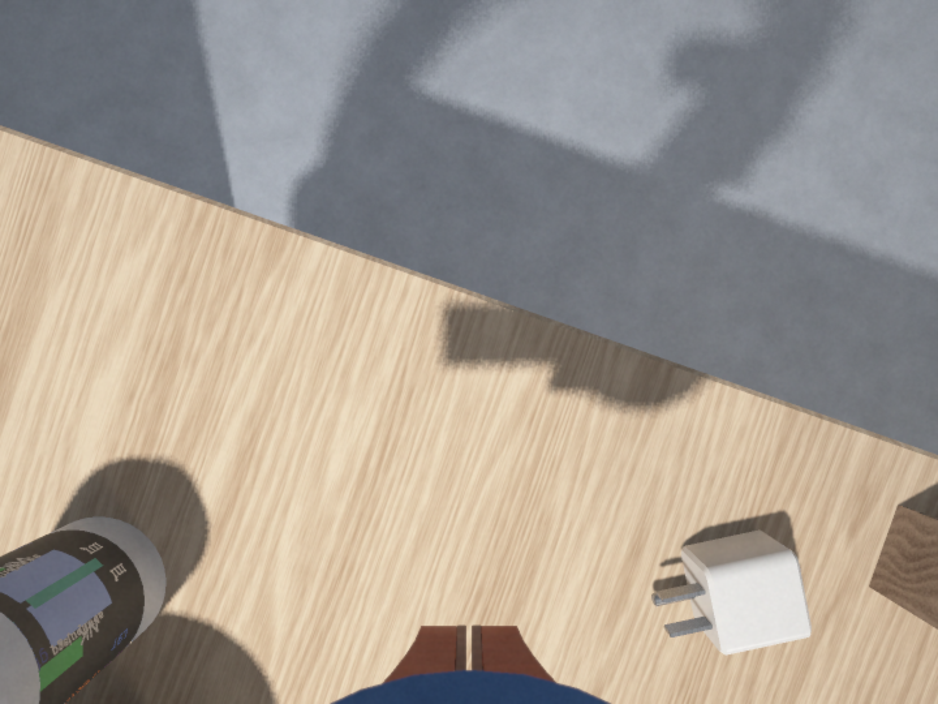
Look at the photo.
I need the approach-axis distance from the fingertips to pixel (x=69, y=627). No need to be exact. about 6 centimeters
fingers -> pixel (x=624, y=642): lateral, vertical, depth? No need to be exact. 6 centimeters to the right, then 6 centimeters down, then 11 centimeters forward
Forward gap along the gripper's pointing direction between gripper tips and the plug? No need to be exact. about 9 centimeters
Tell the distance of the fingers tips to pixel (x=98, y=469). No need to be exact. about 18 centimeters
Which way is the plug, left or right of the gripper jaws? right
